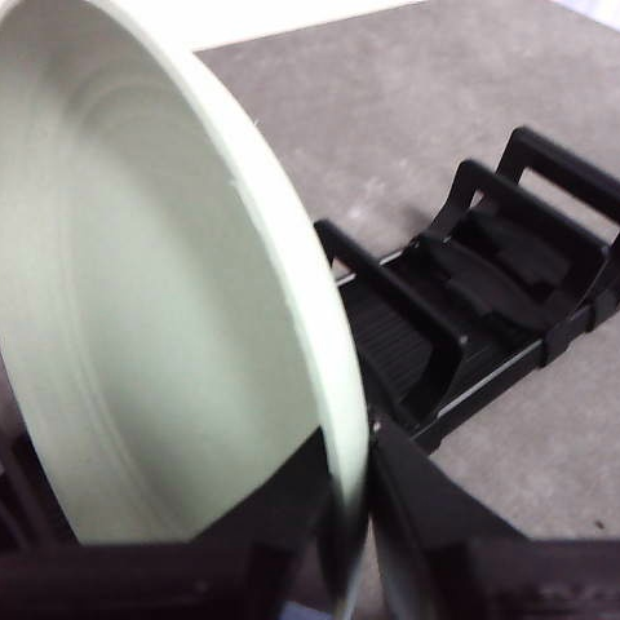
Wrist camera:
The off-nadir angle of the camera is 43 deg.
